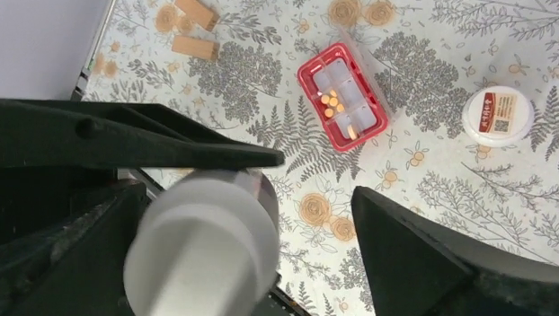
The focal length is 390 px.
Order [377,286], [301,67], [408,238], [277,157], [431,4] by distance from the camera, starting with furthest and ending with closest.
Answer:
[301,67] → [431,4] → [277,157] → [377,286] → [408,238]

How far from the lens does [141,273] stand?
11.1 cm

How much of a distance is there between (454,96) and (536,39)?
0.084 m

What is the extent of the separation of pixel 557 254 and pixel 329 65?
11.44 inches

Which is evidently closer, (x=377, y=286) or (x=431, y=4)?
(x=377, y=286)

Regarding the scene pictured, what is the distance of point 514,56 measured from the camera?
38.9 centimetres

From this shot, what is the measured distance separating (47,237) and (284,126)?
414 mm

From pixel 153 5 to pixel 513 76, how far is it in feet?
1.628

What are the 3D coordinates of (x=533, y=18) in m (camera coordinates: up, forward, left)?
(0.132, 0.381, -0.238)

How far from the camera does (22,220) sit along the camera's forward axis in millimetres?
140

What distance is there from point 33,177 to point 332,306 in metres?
0.403

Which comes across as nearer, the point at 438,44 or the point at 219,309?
the point at 219,309

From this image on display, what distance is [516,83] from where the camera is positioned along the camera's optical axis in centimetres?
38.9

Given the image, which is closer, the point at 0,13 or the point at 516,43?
the point at 516,43

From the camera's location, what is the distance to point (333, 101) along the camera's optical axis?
1.496 ft

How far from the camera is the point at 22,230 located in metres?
0.140

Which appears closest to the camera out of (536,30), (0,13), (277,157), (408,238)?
(408,238)

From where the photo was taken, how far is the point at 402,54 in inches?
17.04

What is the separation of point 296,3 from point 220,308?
1.466 feet

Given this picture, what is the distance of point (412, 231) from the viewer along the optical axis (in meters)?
0.100

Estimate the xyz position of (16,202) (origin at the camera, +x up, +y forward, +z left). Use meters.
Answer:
(-0.017, 0.137, 0.098)

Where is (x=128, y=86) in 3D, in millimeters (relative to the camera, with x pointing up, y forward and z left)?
(117, 616, 247)

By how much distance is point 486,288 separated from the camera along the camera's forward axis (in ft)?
0.229
